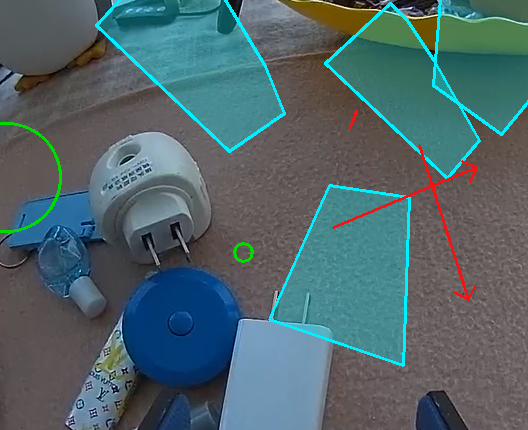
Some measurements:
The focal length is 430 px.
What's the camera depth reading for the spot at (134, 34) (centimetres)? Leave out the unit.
37.4
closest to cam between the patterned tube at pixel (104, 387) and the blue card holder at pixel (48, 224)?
patterned tube
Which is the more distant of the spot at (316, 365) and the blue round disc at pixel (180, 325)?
blue round disc at pixel (180, 325)
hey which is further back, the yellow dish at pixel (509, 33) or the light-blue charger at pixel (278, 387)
yellow dish
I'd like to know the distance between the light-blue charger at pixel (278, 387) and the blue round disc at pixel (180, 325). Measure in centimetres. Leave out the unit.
4.7
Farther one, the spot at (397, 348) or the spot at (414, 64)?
spot at (414, 64)
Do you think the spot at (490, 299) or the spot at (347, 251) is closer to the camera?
spot at (490, 299)
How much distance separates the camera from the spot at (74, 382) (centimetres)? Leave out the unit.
17.5
